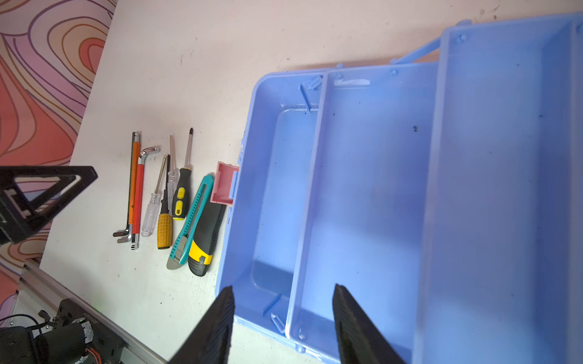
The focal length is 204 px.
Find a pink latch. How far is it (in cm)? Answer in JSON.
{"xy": [225, 182], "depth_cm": 25.9}
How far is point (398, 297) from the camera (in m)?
0.166
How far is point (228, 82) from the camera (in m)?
0.371
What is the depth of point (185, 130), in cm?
39.0
